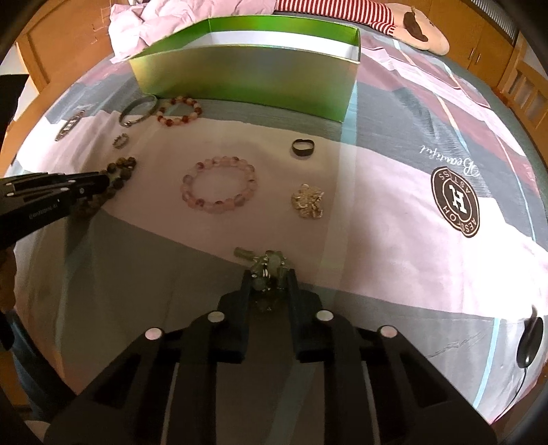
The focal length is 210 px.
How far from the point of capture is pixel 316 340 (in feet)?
0.227

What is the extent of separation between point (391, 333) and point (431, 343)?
0.094 meters

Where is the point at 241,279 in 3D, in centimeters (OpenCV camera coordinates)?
(-1.9, 3.6, 13.0)

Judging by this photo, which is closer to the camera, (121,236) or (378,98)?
(121,236)

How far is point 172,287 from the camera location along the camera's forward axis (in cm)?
12.6

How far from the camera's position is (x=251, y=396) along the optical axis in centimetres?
9.6

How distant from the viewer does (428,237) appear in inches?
5.52

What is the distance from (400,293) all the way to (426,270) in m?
0.033

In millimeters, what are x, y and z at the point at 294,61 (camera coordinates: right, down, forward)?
(21, -142, 146)

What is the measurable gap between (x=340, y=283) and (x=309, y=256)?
0.028m

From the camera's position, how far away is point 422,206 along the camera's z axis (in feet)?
0.499

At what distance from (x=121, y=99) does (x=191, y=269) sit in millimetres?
315

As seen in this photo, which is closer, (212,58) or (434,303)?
(434,303)

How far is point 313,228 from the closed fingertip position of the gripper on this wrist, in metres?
0.046

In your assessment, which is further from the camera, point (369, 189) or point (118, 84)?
point (118, 84)

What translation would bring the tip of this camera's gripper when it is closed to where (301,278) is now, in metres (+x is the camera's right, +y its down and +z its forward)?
(0.018, -0.001, 0.001)

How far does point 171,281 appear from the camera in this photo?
12.8 cm

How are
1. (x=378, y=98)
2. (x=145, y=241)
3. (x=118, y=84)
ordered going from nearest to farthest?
1. (x=145, y=241)
2. (x=378, y=98)
3. (x=118, y=84)

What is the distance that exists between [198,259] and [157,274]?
1.30 inches

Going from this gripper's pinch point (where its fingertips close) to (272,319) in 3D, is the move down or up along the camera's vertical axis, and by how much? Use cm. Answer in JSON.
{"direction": "down", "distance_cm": 2.2}

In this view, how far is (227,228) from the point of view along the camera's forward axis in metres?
0.145

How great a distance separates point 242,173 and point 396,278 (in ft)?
0.460

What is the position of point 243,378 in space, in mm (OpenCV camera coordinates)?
(-17, 94, 102)

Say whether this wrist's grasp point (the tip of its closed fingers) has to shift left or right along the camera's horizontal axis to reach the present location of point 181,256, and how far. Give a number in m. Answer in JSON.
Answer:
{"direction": "left", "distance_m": 0.063}

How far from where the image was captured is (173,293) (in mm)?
124

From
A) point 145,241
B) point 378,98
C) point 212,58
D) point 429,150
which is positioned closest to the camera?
point 145,241

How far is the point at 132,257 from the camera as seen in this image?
13.4 centimetres
